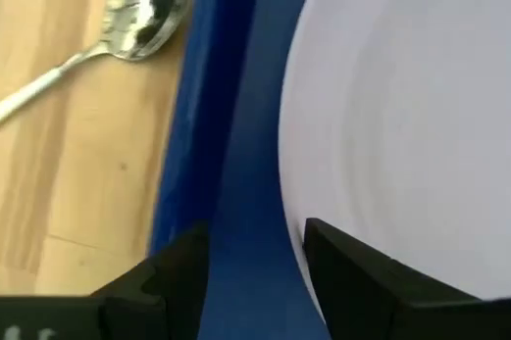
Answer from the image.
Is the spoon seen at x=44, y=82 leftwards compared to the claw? yes
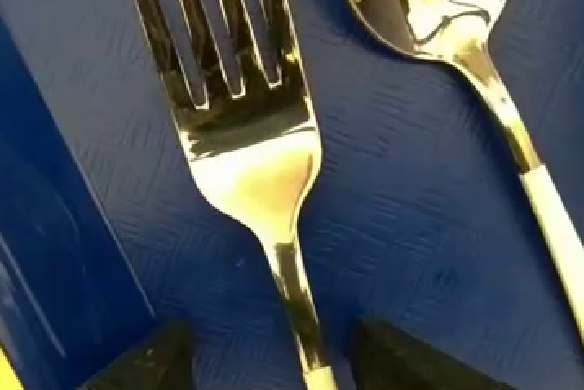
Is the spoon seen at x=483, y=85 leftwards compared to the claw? no
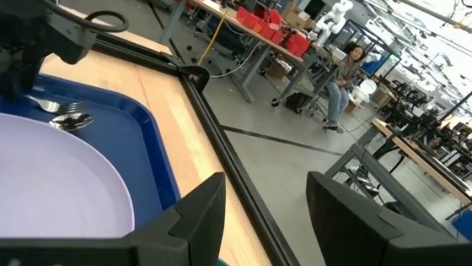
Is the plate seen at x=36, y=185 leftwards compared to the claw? yes
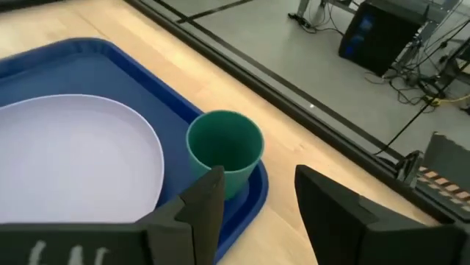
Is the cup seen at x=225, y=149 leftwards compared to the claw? yes
